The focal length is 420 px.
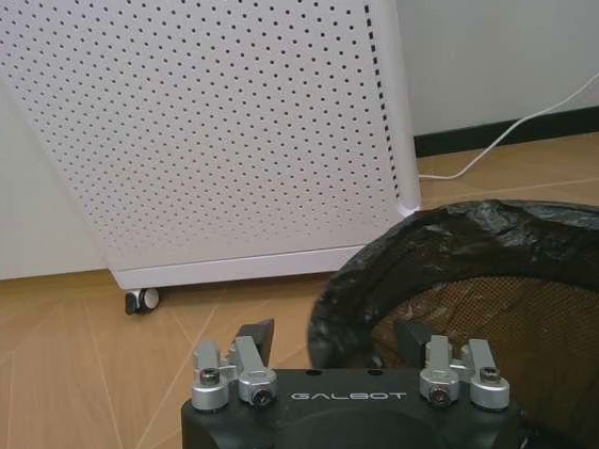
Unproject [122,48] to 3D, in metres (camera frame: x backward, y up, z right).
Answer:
(-0.543, 0.223, -0.225)

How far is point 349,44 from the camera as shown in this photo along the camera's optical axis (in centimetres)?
48.3

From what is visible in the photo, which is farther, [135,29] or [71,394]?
[71,394]

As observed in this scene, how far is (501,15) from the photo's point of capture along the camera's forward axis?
88.8 cm

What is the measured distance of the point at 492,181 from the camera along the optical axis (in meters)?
0.886

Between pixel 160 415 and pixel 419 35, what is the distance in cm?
91.1

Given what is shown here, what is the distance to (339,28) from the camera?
47.7cm

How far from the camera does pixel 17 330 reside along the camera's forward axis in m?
0.886

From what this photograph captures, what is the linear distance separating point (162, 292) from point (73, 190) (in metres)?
0.278

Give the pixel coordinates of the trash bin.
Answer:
(483, 295)

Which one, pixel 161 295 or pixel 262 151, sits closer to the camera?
pixel 262 151

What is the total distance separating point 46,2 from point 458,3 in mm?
775

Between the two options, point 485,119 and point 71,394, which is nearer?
point 71,394

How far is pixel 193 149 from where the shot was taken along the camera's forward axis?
59.8 centimetres

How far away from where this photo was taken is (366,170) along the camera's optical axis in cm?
56.1

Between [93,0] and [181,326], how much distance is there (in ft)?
1.678

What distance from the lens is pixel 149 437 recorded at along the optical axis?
0.563 meters

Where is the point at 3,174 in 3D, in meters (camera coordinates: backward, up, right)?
(-0.761, 0.089, -0.527)
